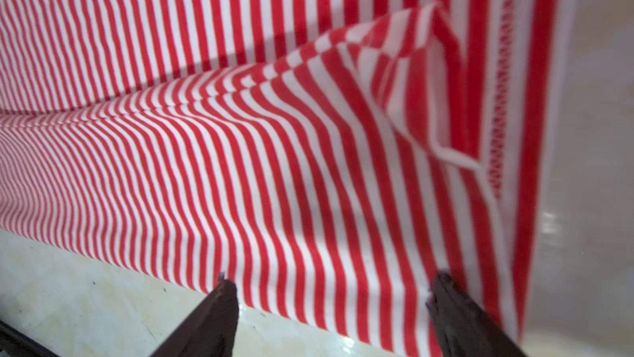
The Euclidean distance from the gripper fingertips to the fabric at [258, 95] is 0.074 m.
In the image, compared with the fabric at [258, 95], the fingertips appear lower.
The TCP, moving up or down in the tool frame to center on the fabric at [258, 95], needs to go 0.057 m up.
